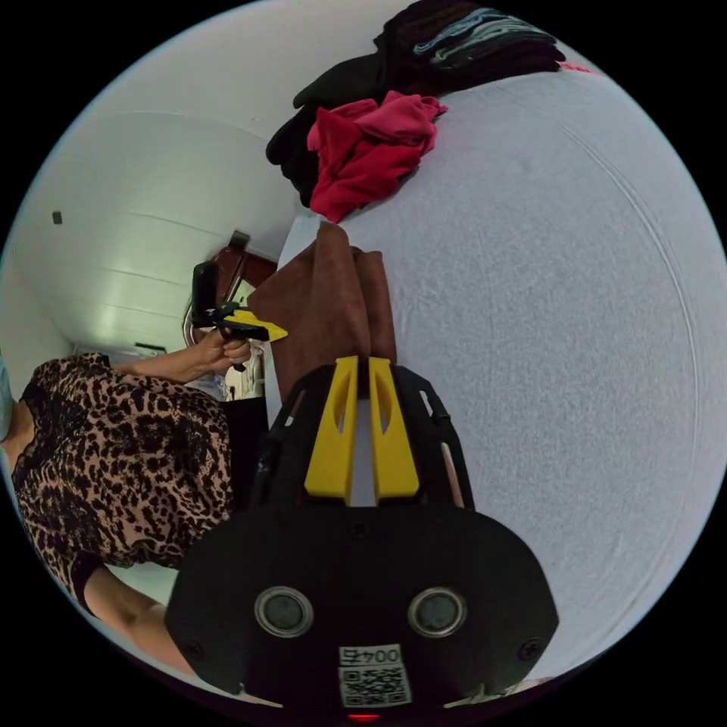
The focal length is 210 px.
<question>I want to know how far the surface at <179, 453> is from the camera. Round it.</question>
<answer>Roughly 11 inches.</answer>
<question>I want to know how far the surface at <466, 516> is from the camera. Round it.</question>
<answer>Roughly 2 inches.</answer>
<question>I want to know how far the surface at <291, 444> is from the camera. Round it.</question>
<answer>Roughly 3 inches.</answer>
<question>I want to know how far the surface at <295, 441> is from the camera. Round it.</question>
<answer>Roughly 3 inches.</answer>
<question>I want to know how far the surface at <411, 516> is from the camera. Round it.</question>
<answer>Roughly 2 inches.</answer>
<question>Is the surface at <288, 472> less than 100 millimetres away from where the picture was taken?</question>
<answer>Yes.</answer>
